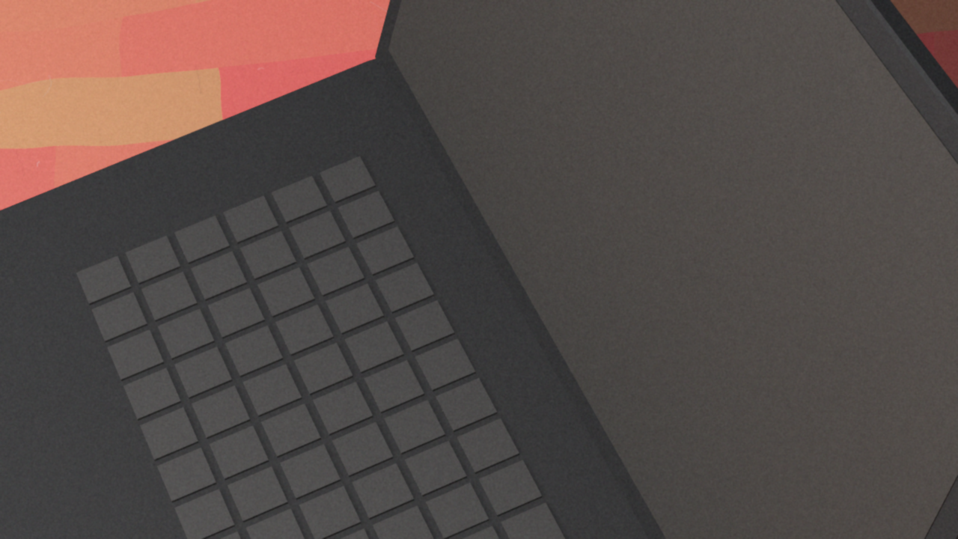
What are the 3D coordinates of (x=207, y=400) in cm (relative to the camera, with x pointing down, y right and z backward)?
(4.5, -9.3, -90.9)

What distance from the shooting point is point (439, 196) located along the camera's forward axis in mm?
953

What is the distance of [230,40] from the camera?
1034mm

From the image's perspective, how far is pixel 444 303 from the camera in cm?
92.2

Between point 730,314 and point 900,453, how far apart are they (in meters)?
0.090

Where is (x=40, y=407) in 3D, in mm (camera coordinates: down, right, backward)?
(48, -152, -919)

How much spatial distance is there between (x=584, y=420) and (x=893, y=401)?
0.595 feet

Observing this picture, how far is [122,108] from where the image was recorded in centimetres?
102.0

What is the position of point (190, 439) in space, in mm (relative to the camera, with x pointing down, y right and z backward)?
(58, -98, -900)

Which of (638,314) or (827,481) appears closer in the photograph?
(827,481)

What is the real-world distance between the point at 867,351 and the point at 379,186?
0.279 meters

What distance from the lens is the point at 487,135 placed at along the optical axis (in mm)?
922

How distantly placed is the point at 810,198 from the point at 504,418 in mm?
181

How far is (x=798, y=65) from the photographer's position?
2.434 ft

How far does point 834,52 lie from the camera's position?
725 mm

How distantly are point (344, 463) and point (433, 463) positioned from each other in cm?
3.0

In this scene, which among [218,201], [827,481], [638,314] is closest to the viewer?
[827,481]

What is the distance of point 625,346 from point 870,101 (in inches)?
6.48

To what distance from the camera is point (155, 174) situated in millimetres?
980

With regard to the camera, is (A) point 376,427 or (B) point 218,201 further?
(B) point 218,201

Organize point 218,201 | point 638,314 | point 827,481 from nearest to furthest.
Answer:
point 827,481 → point 638,314 → point 218,201

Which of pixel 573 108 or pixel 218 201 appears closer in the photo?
pixel 573 108

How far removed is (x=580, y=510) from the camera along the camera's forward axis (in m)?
0.860
